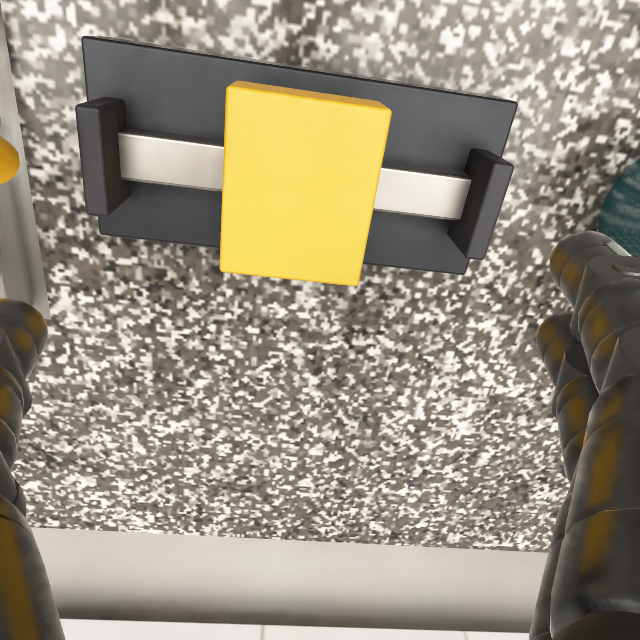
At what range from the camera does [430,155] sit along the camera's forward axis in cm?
26.1

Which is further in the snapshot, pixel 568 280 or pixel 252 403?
pixel 252 403

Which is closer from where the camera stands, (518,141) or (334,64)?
(334,64)

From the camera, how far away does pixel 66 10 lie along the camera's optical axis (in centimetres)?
24.8

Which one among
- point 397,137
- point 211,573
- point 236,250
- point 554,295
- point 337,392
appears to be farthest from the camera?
point 211,573

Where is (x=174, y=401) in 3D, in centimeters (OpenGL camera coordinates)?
(-11.5, -6.4, -37.8)

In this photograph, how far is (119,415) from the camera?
0.383 meters

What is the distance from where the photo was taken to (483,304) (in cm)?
34.6

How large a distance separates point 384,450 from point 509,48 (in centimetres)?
30.6

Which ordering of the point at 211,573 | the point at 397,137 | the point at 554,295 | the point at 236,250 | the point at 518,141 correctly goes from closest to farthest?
the point at 236,250 → the point at 397,137 → the point at 518,141 → the point at 554,295 → the point at 211,573

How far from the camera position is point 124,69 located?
0.234 meters

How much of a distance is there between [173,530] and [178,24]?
414 millimetres

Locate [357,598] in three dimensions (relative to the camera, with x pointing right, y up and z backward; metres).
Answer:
(0.046, -0.344, -0.593)

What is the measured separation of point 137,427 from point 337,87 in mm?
297

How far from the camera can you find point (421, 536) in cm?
47.5

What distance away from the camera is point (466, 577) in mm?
637

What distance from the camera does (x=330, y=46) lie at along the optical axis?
261 mm

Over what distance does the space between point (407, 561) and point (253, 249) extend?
0.569 m

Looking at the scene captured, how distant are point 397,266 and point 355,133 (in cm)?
10.4

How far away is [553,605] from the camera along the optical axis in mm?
48

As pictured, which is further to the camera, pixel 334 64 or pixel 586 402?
pixel 334 64

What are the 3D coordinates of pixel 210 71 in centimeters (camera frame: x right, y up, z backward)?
(-5.4, 12.2, -23.6)

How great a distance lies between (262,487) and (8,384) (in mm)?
360
